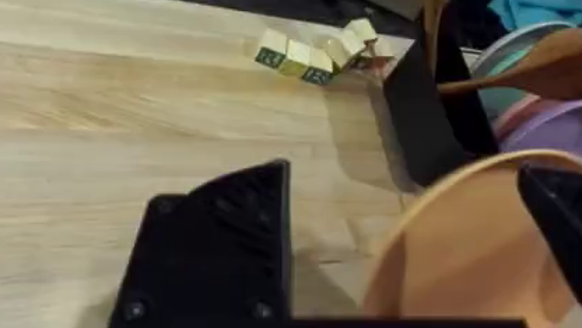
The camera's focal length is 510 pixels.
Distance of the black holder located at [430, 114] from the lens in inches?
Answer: Estimated at 21.1 inches.
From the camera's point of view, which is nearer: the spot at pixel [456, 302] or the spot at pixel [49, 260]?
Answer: The spot at pixel [456, 302], it seems.
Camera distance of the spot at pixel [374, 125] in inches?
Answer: Looks like 25.3 inches.
